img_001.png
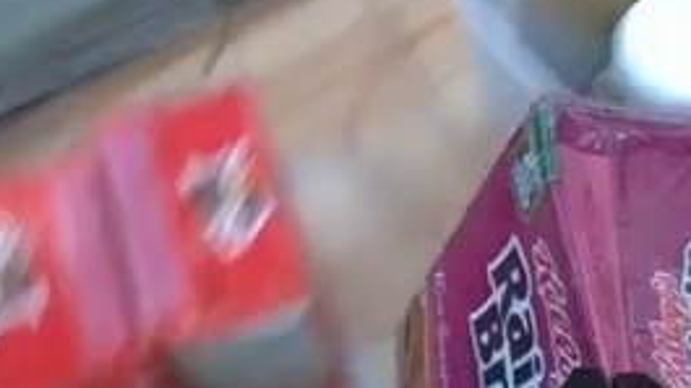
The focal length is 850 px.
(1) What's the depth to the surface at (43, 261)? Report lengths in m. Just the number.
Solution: 0.223
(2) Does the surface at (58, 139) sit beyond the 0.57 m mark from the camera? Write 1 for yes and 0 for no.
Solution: 0
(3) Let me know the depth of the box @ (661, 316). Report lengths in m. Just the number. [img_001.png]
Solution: 0.117
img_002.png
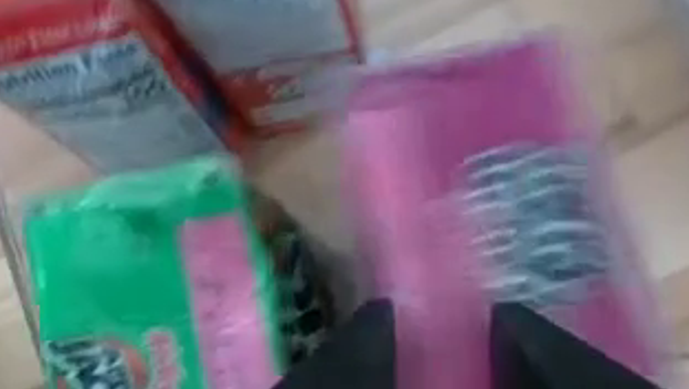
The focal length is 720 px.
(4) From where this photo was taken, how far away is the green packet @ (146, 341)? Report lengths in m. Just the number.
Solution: 0.120
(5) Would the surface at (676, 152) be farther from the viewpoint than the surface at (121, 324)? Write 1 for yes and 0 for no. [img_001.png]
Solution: 0
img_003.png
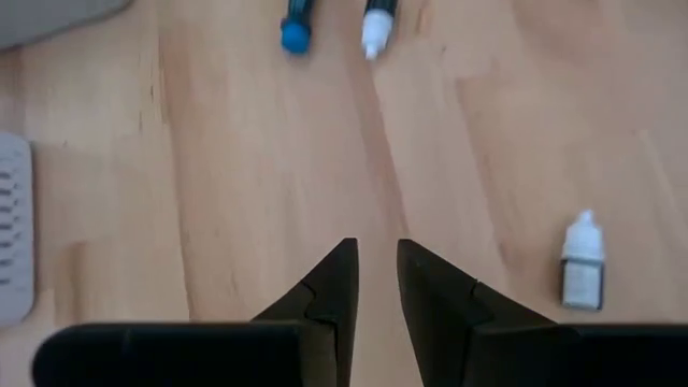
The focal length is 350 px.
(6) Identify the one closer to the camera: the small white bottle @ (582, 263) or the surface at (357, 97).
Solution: small white bottle @ (582, 263)
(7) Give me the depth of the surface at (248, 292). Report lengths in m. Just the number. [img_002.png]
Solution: 0.119
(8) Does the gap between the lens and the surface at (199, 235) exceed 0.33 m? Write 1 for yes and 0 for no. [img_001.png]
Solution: 0
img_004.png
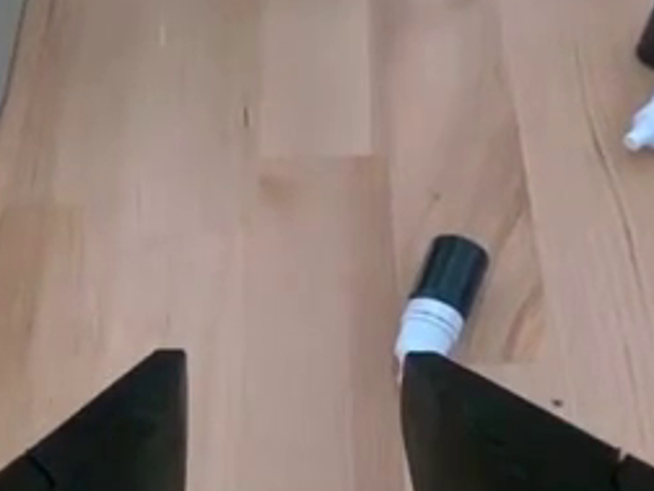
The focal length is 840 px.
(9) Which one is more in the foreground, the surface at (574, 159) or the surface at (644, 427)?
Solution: surface at (644, 427)
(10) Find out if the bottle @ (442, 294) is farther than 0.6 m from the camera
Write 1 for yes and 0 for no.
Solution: 0
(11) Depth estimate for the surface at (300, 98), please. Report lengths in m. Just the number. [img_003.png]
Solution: 0.221
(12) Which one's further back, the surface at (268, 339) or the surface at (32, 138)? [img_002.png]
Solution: surface at (32, 138)
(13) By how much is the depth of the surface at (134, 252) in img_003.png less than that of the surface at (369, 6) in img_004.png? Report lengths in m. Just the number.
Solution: 0.122
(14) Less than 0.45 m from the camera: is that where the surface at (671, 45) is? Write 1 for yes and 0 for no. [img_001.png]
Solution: 1
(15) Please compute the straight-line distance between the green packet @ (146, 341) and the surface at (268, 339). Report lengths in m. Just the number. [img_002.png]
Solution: 0.021
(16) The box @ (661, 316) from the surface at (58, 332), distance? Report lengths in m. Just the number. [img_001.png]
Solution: 0.148
